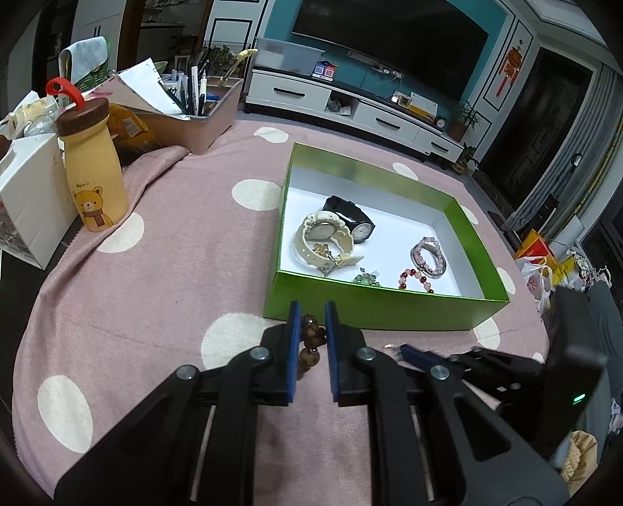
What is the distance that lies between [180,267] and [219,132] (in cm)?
29.3

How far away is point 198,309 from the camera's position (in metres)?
0.188

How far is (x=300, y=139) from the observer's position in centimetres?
45.8

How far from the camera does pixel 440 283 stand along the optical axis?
300 millimetres

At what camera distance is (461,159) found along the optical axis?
2.149 m

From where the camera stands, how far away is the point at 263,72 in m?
1.341

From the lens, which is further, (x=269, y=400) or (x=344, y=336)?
(x=344, y=336)

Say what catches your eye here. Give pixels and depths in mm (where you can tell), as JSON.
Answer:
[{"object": "brown bead bracelet", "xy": [311, 343]}, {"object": "dotted pink cloth", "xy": [155, 273], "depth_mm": 194}, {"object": "bear-print bottle", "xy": [93, 167]}, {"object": "pink bead bracelet", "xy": [428, 257]}, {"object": "white box", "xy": [27, 195]}, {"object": "green charm", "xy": [366, 278]}]

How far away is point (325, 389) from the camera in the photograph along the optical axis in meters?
0.174

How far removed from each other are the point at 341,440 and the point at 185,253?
0.741 feet

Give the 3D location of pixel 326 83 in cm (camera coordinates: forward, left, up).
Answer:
(147.4, -11.4, 121.5)

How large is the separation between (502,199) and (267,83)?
2642mm

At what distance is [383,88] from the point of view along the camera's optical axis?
173.9 cm

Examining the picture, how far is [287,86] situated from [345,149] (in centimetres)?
138.3

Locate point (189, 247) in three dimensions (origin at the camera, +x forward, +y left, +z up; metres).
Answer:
(0.225, 0.126, -0.001)

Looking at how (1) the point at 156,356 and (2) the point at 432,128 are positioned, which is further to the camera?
(2) the point at 432,128

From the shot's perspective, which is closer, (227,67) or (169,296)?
(169,296)

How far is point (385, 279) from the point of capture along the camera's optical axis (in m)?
0.275
